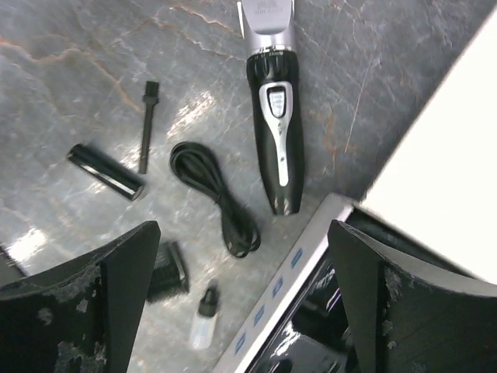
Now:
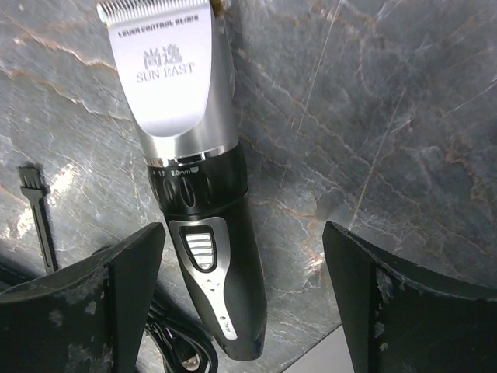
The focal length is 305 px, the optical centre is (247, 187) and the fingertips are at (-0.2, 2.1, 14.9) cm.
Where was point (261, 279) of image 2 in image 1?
[303, 152]
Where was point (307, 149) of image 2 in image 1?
[327, 75]
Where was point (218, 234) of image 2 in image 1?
[288, 93]
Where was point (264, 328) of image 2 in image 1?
[301, 194]
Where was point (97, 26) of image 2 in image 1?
[219, 4]
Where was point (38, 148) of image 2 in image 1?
[162, 71]
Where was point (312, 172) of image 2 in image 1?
[329, 89]
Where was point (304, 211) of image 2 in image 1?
[324, 115]
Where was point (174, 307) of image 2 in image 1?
[229, 195]
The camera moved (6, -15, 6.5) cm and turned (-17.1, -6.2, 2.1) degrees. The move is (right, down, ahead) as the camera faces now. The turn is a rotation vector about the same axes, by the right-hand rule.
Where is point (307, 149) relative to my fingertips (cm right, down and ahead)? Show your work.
In image 1: (327, 75)
Lens distortion: small
With the camera's turn undone = (327, 75) rotated by (17.1, 6.2, -2.1) degrees = (375, -57)
Disparity in y = -57 - 149 = -206 px
Pixels from centre = -57 - 187 = -244 px
Depth = (focal length · move down - pixels from centre · move ahead) / disparity = (305 · (-15) - (-244) · 6.5) / (-206) = (-4575 - (-1586)) / (-206) = -2989 / (-206) = 14.5 cm
Right of the camera = (x - centre x) · depth / focal length = (307 - 247) · 14.5 / 305 = 2.9 cm
Down from the camera = (y - centre y) · depth / focal length = (149 - 187) · 14.5 / 305 = -1.8 cm
From the fingertips = (right, down, depth) - fingertips = (2.9, -1.8, 14.5) - (-0.2, 2.1, 14.9) = (3.1, -3.9, -0.4) cm
Would the fingertips close on that exact spot? no
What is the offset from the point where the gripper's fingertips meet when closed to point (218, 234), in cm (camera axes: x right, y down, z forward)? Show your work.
In image 1: (288, 93)
Lens distortion: small
With the camera's turn undone = (288, 93) rotated by (17.1, 6.2, -2.1) degrees = (326, -27)
Disparity in y = -27 - 234 = -261 px
Pixels from centre = -27 - 187 = -214 px
Depth = (focal length · move down - pixels from centre · move ahead) / disparity = (305 · (-15) - (-214) · 6.5) / (-261) = (-4575 - (-1391)) / (-261) = -3184 / (-261) = 12.2 cm
Right of the camera = (x - centre x) · depth / focal length = (218 - 247) · 12.2 / 305 = -1.2 cm
Down from the camera = (y - centre y) · depth / focal length = (234 - 187) · 12.2 / 305 = 1.9 cm
From the fingertips = (right, down, depth) - fingertips = (-1.2, 1.9, 12.2) - (-0.2, 2.1, 14.9) = (-1.0, -0.2, -2.7) cm
Would the fingertips close on that exact spot? no
